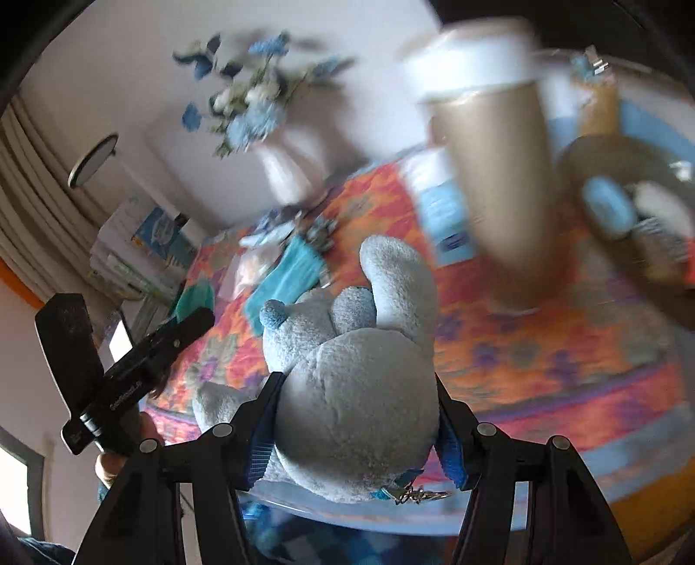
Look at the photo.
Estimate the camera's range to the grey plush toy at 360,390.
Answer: Close to 8.4 centimeters.
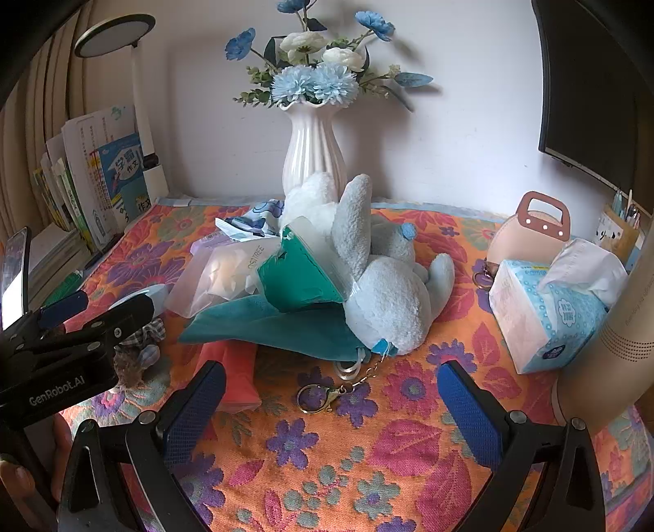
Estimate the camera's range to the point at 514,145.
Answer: Close to 31.2 centimeters.
